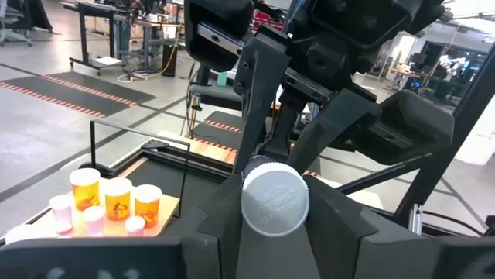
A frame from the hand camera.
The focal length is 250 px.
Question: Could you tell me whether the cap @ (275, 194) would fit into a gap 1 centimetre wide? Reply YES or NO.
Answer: NO

